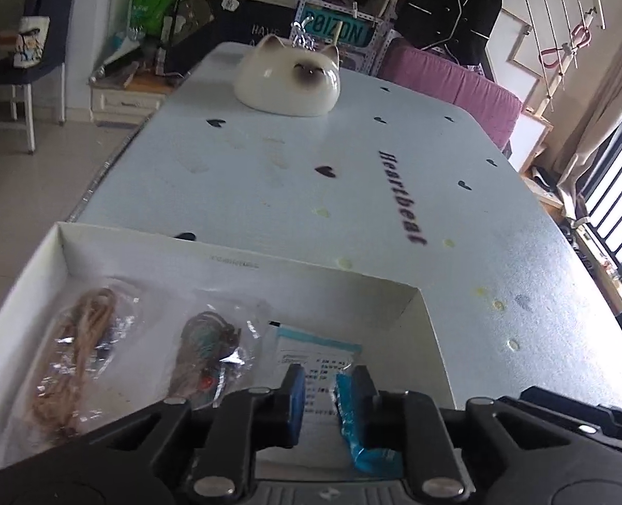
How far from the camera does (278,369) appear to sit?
24.9cm

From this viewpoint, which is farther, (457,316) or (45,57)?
(45,57)

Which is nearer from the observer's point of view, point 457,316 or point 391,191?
point 457,316

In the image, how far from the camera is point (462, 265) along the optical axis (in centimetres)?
41.5

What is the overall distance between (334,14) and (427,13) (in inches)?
17.42

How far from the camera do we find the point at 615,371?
0.36 metres

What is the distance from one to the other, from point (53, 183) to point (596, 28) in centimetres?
343.0

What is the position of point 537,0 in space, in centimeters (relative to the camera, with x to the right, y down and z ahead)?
(115.3, -136.6, 144.6)

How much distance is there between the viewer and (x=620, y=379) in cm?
34.8

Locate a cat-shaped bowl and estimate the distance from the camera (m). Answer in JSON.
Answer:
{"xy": [288, 80], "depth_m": 0.548}

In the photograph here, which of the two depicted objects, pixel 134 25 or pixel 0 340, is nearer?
pixel 0 340

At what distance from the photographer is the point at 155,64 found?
1.86m

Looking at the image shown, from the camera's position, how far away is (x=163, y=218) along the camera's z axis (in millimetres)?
339

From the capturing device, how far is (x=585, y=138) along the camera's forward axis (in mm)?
2262

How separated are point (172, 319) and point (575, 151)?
3.08 m

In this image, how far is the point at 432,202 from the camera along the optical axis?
19.99 inches

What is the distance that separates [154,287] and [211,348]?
0.224ft

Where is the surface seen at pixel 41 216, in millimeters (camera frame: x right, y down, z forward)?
(-1075, -166, 1263)
